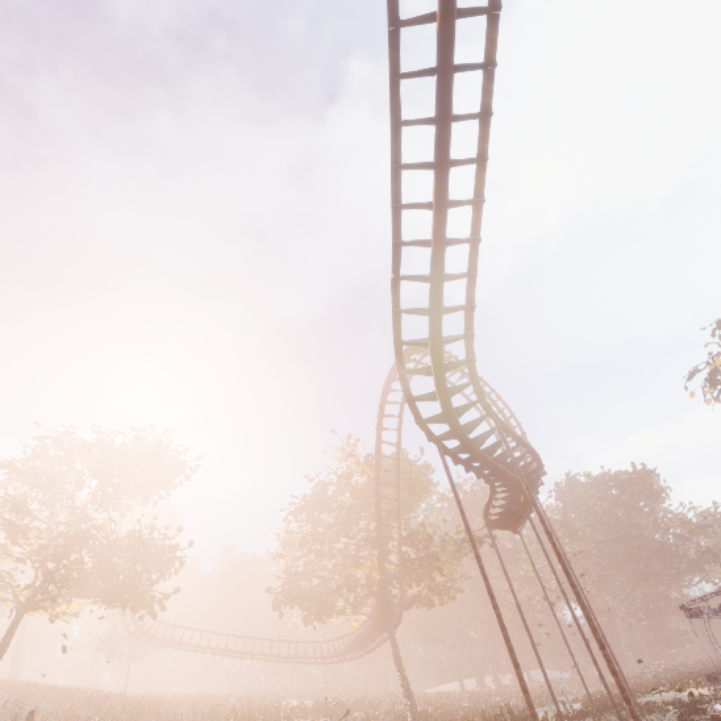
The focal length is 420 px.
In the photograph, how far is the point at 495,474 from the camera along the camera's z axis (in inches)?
630

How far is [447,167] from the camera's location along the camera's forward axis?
395 inches

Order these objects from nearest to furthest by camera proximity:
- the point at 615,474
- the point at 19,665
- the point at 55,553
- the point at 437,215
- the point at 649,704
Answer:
1. the point at 437,215
2. the point at 55,553
3. the point at 649,704
4. the point at 19,665
5. the point at 615,474

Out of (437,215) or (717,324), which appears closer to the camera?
(437,215)

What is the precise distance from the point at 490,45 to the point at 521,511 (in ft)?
55.0

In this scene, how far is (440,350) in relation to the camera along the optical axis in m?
11.8

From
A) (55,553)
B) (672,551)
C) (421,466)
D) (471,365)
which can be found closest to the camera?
(471,365)

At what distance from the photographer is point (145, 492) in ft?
76.3

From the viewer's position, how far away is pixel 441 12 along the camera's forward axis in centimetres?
867

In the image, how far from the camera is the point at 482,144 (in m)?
10.6

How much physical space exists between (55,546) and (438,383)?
774 inches

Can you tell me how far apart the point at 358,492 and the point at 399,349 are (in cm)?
2178

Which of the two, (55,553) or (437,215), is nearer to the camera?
(437,215)

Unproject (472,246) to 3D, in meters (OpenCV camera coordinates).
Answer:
(3.00, -3.03, 11.68)

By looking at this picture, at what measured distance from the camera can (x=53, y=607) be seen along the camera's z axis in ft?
70.3

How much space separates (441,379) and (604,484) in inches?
2906

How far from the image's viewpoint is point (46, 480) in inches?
841

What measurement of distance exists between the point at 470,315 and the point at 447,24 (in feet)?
21.7

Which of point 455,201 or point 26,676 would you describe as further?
point 26,676

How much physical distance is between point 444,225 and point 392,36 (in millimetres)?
4163

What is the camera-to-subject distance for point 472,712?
1366 inches

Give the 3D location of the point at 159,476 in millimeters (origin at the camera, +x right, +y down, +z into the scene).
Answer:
(-11862, 6910, 23915)

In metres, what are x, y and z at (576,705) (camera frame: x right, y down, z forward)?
(16.98, 27.28, 32.92)
